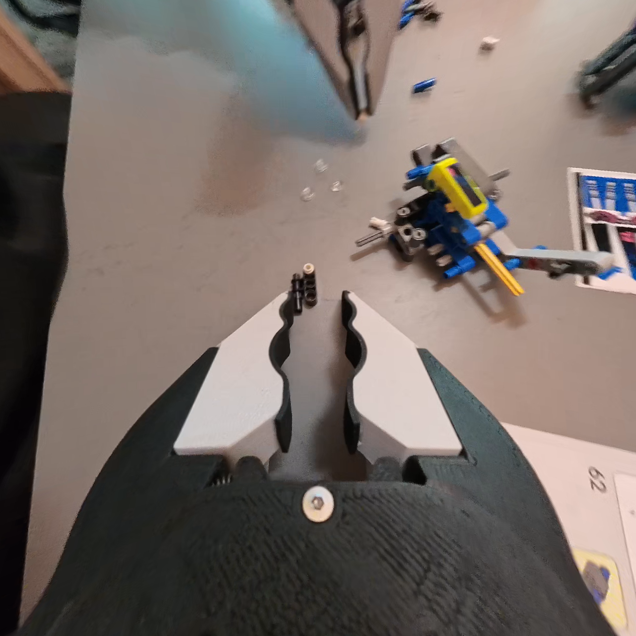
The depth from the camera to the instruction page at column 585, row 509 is 11.7 centimeters.
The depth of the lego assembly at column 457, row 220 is 13.4 centimeters.
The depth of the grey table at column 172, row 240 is 18.2 centimeters.
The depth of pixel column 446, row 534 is 4.6 centimeters.
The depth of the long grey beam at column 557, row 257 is 12.0 centimeters.
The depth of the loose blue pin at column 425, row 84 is 19.8 centimeters.
